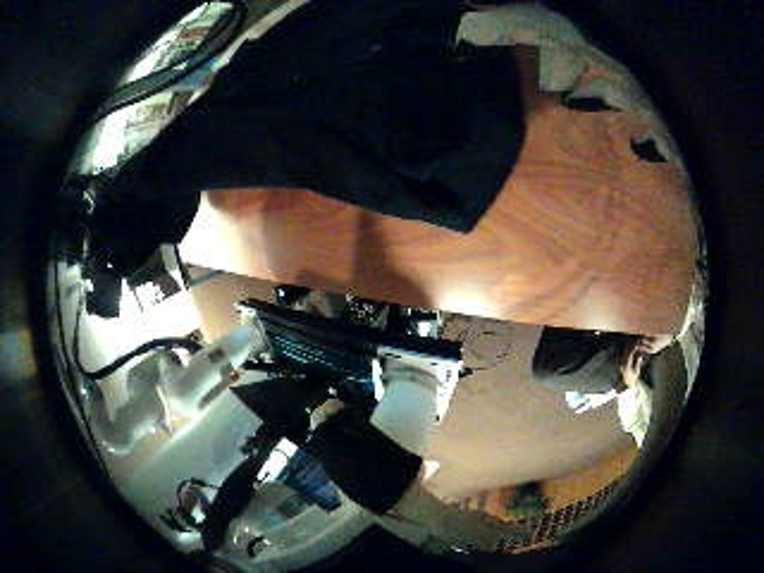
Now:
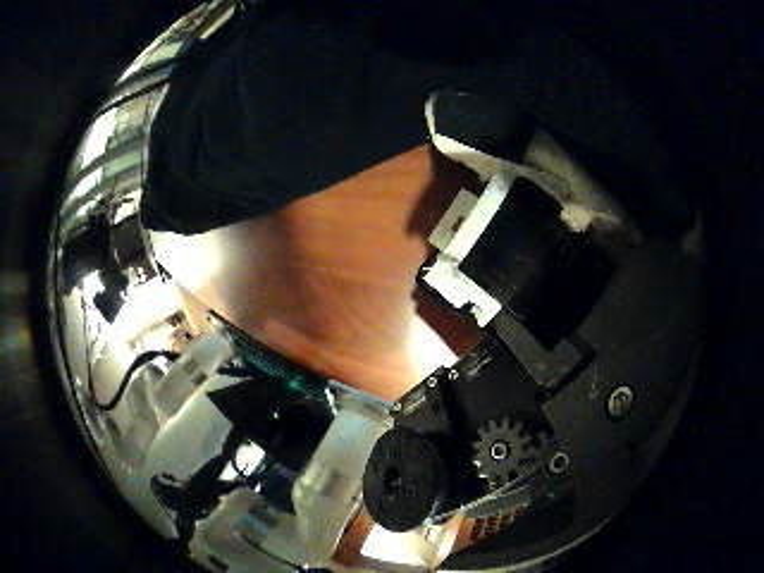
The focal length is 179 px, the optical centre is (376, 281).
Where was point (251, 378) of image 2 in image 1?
[280, 374]
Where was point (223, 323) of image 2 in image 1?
[257, 310]
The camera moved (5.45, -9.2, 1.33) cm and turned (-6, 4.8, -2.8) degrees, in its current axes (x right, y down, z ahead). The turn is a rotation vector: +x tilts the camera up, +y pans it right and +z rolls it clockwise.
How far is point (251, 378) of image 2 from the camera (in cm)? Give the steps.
Same point in image 1: (280, 374)
Lens distortion: too large to triangulate
Depth: about 46.3 cm
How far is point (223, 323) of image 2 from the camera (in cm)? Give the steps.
Same point in image 1: (257, 310)
Lens distortion: too large to triangulate
Depth: about 37.5 cm
